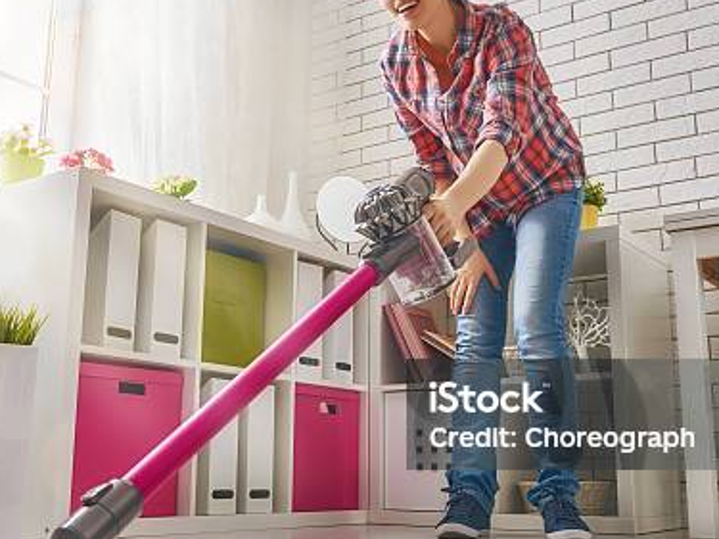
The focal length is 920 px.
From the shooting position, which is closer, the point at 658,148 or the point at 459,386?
the point at 459,386

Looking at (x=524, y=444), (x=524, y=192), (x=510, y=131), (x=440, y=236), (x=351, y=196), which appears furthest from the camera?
(x=351, y=196)

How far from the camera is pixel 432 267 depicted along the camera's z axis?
1229 mm

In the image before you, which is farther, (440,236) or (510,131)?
(510,131)

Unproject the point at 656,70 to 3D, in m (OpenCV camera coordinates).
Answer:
(0.96, -0.65, 3.06)

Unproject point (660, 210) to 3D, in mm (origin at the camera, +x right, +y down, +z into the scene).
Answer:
(943, -187, 2960)

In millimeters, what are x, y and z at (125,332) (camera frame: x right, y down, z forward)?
(-548, 148, 2125)

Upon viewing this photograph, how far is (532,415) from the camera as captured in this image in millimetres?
1985

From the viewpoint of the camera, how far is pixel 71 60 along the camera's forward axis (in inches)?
115

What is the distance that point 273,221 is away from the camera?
9.42 feet

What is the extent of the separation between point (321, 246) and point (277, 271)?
18cm

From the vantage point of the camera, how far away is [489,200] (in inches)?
79.4

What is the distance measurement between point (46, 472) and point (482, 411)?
95cm

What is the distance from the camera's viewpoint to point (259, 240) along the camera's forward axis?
2.55m

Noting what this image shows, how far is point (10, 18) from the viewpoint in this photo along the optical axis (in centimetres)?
281

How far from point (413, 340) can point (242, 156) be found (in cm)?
90

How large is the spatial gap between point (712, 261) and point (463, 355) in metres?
0.82

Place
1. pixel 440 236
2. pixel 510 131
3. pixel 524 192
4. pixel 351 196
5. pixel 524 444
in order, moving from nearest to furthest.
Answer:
pixel 440 236 → pixel 510 131 → pixel 524 192 → pixel 524 444 → pixel 351 196

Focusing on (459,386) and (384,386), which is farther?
(384,386)

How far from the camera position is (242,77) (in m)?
3.28

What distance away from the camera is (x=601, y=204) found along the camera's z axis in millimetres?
2745

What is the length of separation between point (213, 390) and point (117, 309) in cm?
34

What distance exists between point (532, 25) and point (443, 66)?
1.46 metres
